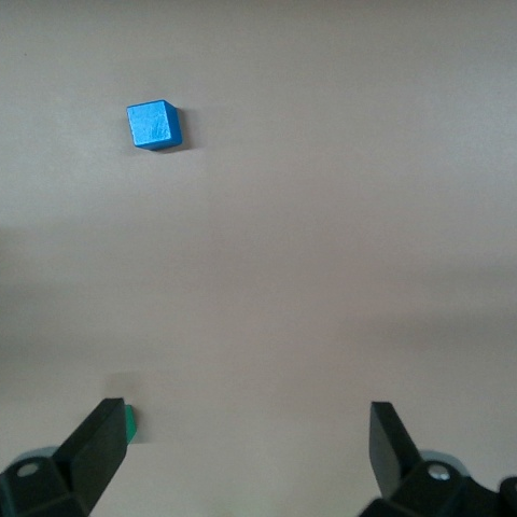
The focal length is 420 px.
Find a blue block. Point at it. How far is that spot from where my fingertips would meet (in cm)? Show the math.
Where the fingertips would meet: pixel (252, 411), depth ≈ 16.4 cm
Blue block: pixel (153, 121), depth ≈ 50.5 cm
Ahead = object depth - fingertip depth = 50.5 - 16.4 = 34.1 cm
Right of the fingertips ≈ -14.2 cm
Down from the fingertips ≈ -22.9 cm
Straight-line distance = √(ahead² + right² + down²) = √(34.1² + (-14.2)² + (-22.9)²) = 43.5 cm
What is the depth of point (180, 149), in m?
0.56
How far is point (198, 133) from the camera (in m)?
0.55
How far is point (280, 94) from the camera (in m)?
0.54
